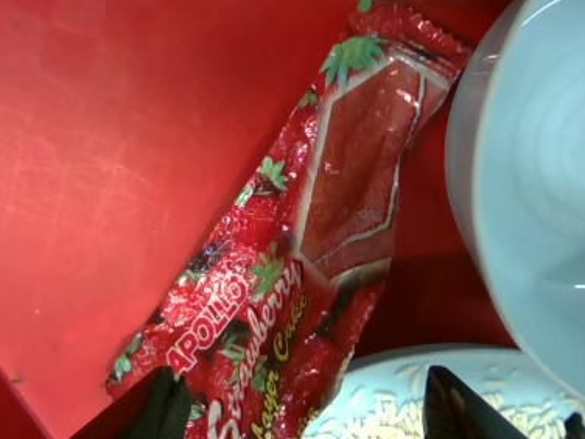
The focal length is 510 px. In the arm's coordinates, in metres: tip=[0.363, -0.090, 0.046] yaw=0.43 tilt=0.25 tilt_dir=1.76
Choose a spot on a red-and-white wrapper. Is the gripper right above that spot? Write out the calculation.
Red-and-white wrapper: pixel (254, 327)
Going straight down, the gripper lands at: (294, 309)
Gap right in the image: about -0.010 m
Gap up in the image: about -0.008 m
Image right, in the arm's axes = (cos(yaw), sin(yaw)) = (cos(0.43), sin(0.43)) = (0.909, 0.417)
Image up, in the arm's axes = (-sin(yaw), cos(yaw)) = (-0.417, 0.909)
Move = gap right * image right + gap up * image up = -0.010 * (0.909, 0.417) + (-0.008) * (-0.417, 0.909) = (-0.006, -0.011) m
New position = tip + move = (0.363, -0.090) + (-0.006, -0.011) = (0.357, -0.101) m
Length of the move = sqrt((-0.006)^2 + (-0.011)^2) = 0.013 m
Lined up (within 0.02 m)? 0.013 < 0.02, so yes
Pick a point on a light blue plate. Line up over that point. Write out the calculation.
Light blue plate: pixel (386, 374)
Going straight down, the gripper lands at: (294, 309)
Gap right in the image: about 0.029 m
Gap up in the image: about -0.026 m
Image right, in the arm's axes = (cos(yaw), sin(yaw)) = (cos(0.43), sin(0.43)) = (0.909, 0.417)
Image up, in the arm's axes = (-sin(yaw), cos(yaw)) = (-0.417, 0.909)
Move = gap right * image right + gap up * image up = 0.029 * (0.909, 0.417) + (-0.026) * (-0.417, 0.909) = (0.037, -0.012) m
New position = tip + move = (0.363, -0.090) + (0.037, -0.012) = (0.400, -0.102) m
Length of the move = sqrt(0.037^2 + (-0.012)^2) = 0.039 m
Lined up to begin with (within 0.02 m)? 0.039 >= 0.02, so no
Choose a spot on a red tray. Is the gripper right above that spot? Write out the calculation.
Red tray: pixel (61, 72)
Going straight down, the gripper lands at: (294, 309)
Gap right in the image: about -0.060 m
Gap up in the image: about 0.061 m
Image right, in the arm's axes = (cos(yaw), sin(yaw)) = (cos(0.43), sin(0.43)) = (0.909, 0.417)
Image up, in the arm's axes = (-sin(yaw), cos(yaw)) = (-0.417, 0.909)
Move = gap right * image right + gap up * image up = -0.060 * (0.909, 0.417) + 0.061 * (-0.417, 0.909) = (-0.080, 0.030) m
New position = tip + move = (0.363, -0.090) + (-0.080, 0.030) = (0.283, -0.060) m
Length of the move = sqrt((-0.080)^2 + 0.030^2) = 0.085 m
Lined up (within 0.02 m)? 0.085 >= 0.02, so no
